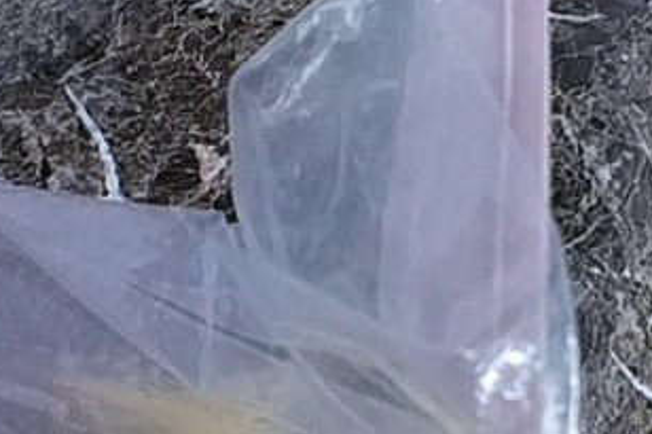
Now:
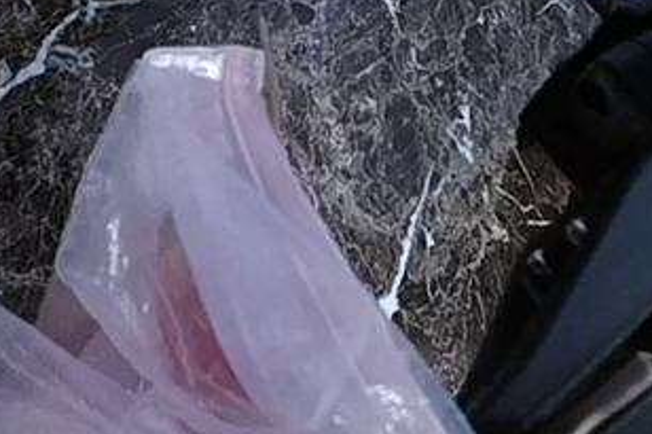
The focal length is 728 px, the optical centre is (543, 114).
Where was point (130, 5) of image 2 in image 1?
[576, 22]
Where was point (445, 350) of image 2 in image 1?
out of view
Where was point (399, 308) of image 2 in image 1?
out of view
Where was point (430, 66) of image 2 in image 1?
out of view
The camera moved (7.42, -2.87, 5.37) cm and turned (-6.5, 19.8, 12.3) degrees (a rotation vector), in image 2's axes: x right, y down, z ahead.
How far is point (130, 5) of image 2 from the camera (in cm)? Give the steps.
Match in image 1: (576, 22)
Lens distortion: too large to triangulate
Depth by eye ≈ 32.0 cm
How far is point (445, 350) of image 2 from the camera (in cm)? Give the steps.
Match in image 1: out of view, so can't triangulate
Depth by eye ≈ 39.3 cm
